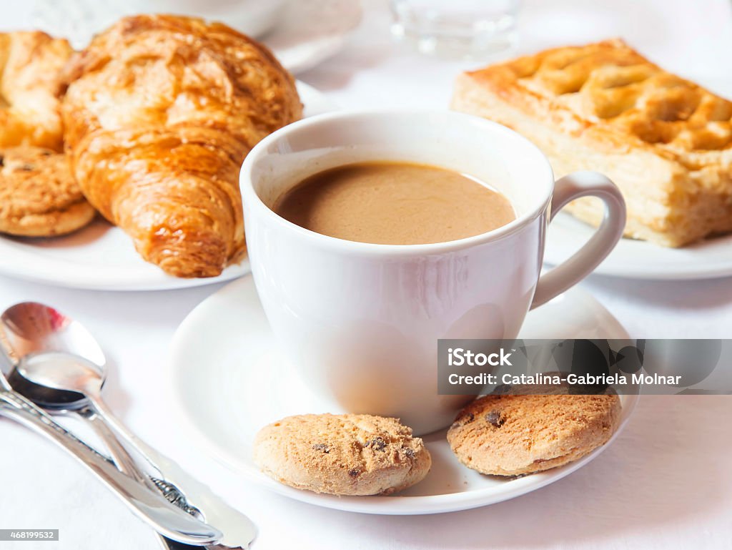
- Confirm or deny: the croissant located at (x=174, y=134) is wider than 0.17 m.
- no
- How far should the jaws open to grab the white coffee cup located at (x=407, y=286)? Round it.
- about 0.09 m
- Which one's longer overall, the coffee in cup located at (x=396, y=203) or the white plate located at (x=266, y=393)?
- the white plate
